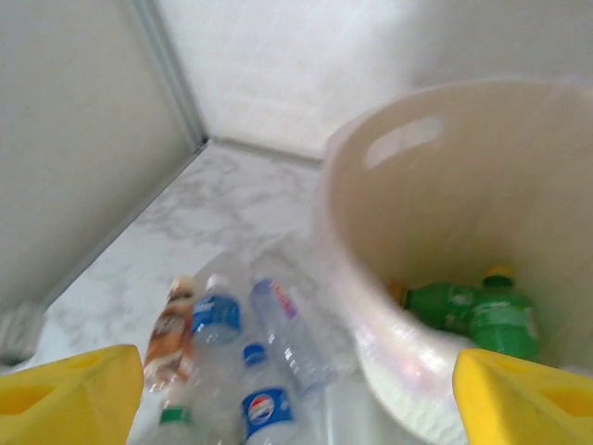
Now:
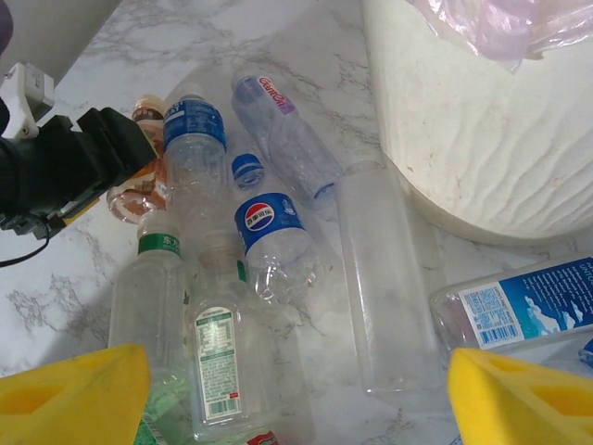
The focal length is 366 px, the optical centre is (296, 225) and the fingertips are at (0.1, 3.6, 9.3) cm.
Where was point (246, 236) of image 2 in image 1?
[249, 425]
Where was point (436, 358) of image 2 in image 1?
out of view
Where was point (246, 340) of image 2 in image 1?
out of view
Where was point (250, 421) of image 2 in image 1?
out of view
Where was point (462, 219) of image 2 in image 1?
[414, 433]
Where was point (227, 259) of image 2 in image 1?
[231, 441]
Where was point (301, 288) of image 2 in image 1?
out of view
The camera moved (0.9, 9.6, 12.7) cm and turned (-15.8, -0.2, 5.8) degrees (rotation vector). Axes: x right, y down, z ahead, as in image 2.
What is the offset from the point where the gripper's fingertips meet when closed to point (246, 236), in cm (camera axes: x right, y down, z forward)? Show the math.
Same point in image 1: (249, 425)
Lens distortion: small
Corrected for the turn = (249, 425) rotated by (15.8, 0.2, -5.8) degrees = (269, 312)
Disparity in y = 312 - 236 = 76 px
Pixels from centre = 312 - 225 = 87 px
Depth = (focal length * move down - pixels from centre * move ahead) / disparity = (366 * 9.6 - 87 * 12.7) / 76 = (3513.6 - 1104.9) / 76 = 2408.7 / 76 = 31.7 cm
Right of the camera = (x - centre x) * depth / focal length = (246 - 296) * 31.7 / 366 = -4.3 cm
Down from the camera = (y - centre y) * depth / focal length = (236 - 225) * 31.7 / 366 = 1.0 cm
From the fingertips = (right, down, depth) - fingertips = (-4.3, 1.0, 31.7) - (0.1, 3.6, 9.3) = (-4.4, -2.6, 22.4) cm
Is that point where the fingertips would close? no
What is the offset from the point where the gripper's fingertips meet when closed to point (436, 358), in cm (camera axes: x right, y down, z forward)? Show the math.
Same point in image 1: out of view, so can't triangulate
Depth ≈ 27.5 cm
Right of the camera ≈ 10.7 cm
Down from the camera ≈ 10.1 cm
From the fingertips = (right, down, depth) - fingertips = (10.7, 10.1, 27.5) - (0.1, 3.6, 9.3) = (10.6, 6.5, 18.2) cm
Is that point where the fingertips would close? no
